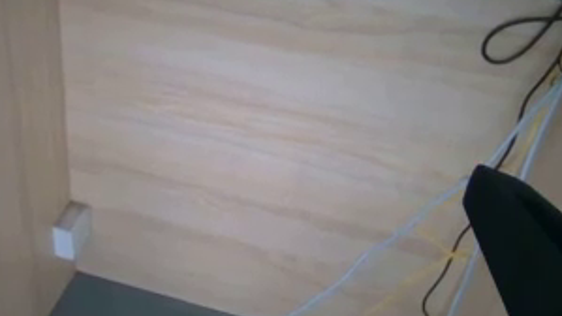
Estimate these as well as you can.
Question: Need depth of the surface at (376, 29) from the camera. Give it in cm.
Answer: Approx. 90.8 cm

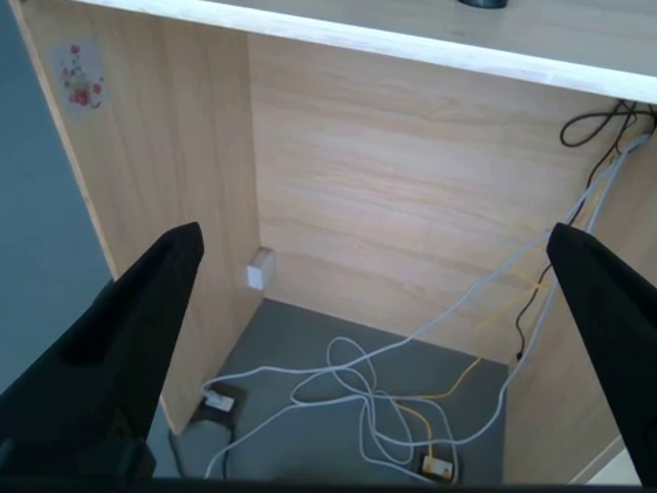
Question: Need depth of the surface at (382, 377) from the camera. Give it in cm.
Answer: Approx. 118.4 cm

